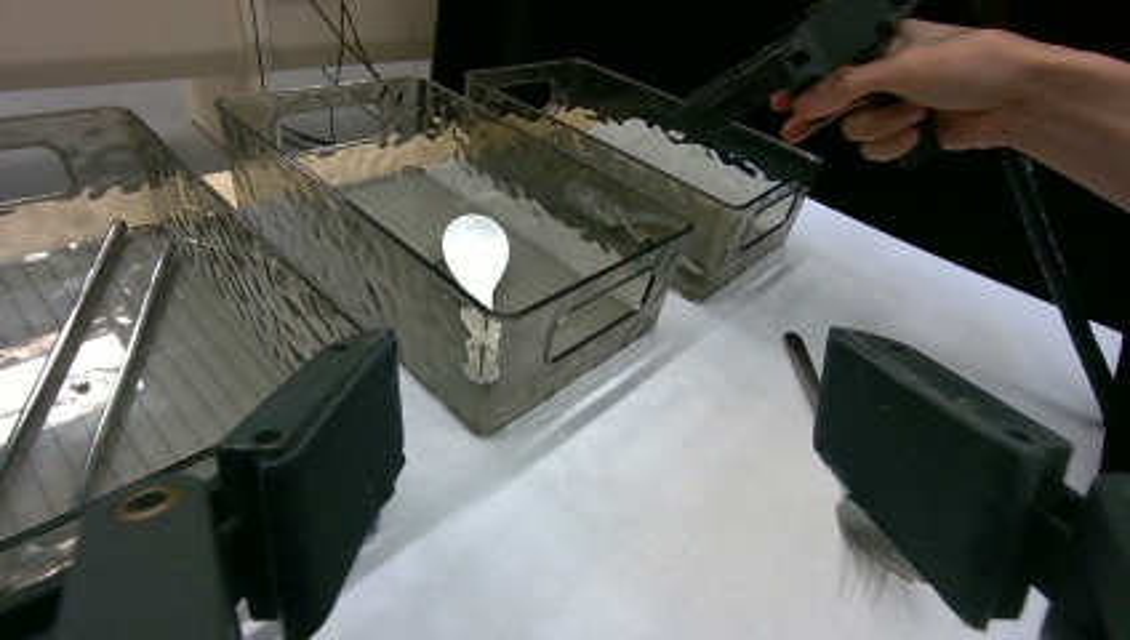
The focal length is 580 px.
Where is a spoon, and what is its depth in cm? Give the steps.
Location: (475, 246)
Edge pixels: (442, 247), (506, 268)
Apparent size = √((506 - 442)² + (268 - 247)²) = 67 px
True size ≈ 4.2 cm
Depth = focal length · true size / apparent size = 580 · 4.2 / 67 = 36.4 cm
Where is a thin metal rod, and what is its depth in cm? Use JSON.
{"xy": [41, 398], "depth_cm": 24.5}
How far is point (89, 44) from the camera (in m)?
1.273
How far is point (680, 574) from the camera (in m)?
0.240
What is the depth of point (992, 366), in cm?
40.6
